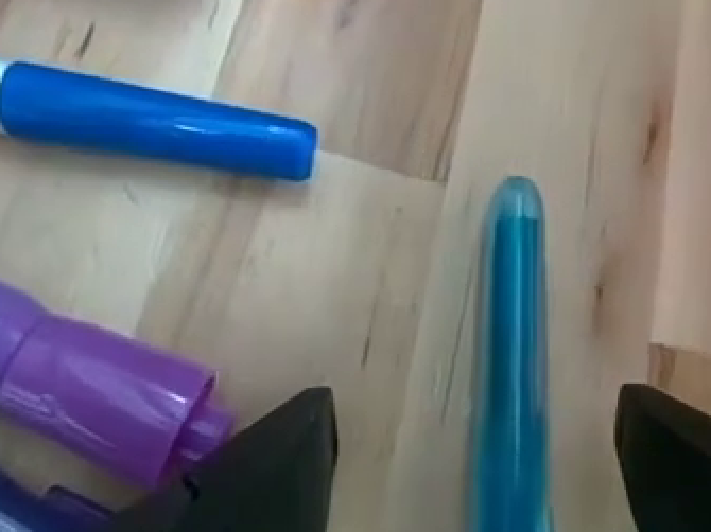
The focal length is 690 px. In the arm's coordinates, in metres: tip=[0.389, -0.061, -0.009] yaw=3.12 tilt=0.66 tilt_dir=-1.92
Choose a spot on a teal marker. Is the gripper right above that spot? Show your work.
Teal marker: at (516, 422)
Spot straight below the gripper: (486, 408)
Gap right in the picture ~ 0.001 m
Gap up in the picture ~ -0.003 m
Picture right, in the arm's axes = (cos(yaw), sin(yaw)) = (cos(3.12), sin(3.12)) = (-1.000, 0.022)
Picture up, in the arm's axes = (-sin(yaw), cos(yaw)) = (-0.022, -1.000)
Move = gap right * picture right + gap up * picture up = 0.001 * (-1.000, 0.022) + (-0.003) * (-0.022, -1.000) = (-0.001, 0.003) m
Goal = tip + move = (0.389, -0.061) + (-0.001, 0.003) = (0.388, -0.058) m
Length of the move = sqrt((-0.001)**2 + 0.003**2) = 0.003 m
Lined up (within 0.02 m)? 0.003 < 0.02, so yes
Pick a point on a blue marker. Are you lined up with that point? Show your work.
Blue marker: at (47, 100)
Spot straight below the gripper: (486, 408)
Gap right in the picture ~ -0.067 m
Gap up in the picture ~ 0.040 m
Picture right, in the arm's axes = (cos(yaw), sin(yaw)) = (cos(3.12), sin(3.12)) = (-1.000, 0.022)
Picture up, in the arm's axes = (-sin(yaw), cos(yaw)) = (-0.022, -1.000)
Move = gap right * picture right + gap up * picture up = -0.067 * (-1.000, 0.022) + 0.040 * (-0.022, -1.000) = (0.066, -0.041) m
Goal = tip + move = (0.389, -0.061) + (0.066, -0.041) = (0.455, -0.102) m
Length of the move = sqrt(0.066**2 + (-0.041)**2) = 0.078 m
Lined up (within 0.02 m)? 0.078 >= 0.02, so no
